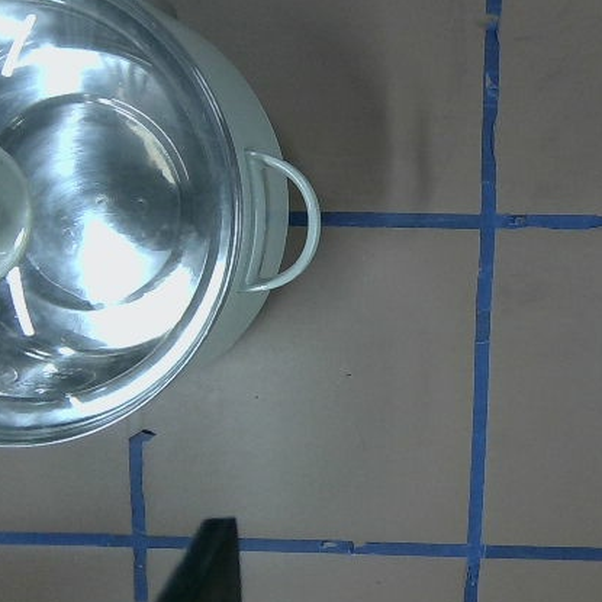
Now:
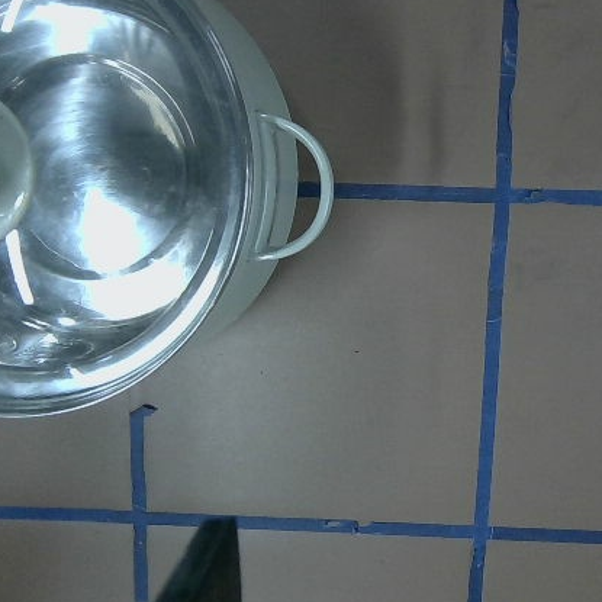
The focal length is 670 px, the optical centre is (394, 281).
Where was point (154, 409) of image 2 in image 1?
[152, 435]
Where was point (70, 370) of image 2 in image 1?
[70, 399]
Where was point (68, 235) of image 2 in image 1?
[67, 267]
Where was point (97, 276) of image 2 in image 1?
[95, 307]
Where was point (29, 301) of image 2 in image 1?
[30, 332]
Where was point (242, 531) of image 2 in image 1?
[240, 553]
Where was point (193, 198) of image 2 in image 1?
[186, 232]
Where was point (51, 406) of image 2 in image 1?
[52, 435]
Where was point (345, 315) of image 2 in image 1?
[338, 340]
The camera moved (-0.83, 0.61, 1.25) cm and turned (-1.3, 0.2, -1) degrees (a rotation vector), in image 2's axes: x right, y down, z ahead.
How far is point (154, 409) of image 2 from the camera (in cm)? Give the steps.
In image 1: (152, 435)
Lens distortion: small
Without the rotation = (152, 435) rotated by (1.3, -0.2, 1) degrees = (148, 415)
Parallax in x = 148 - 154 = -6 px, too small to triangulate
Depth by eye ≈ 46.7 cm
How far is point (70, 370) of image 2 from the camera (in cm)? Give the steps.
In image 1: (70, 399)
Lens distortion: small
Without the rotation = (70, 399) rotated by (1.3, -0.2, 1) degrees = (66, 378)
Parallax in y = 378 - 370 = 8 px, too small to triangulate
Depth by eye ≈ 33.8 cm
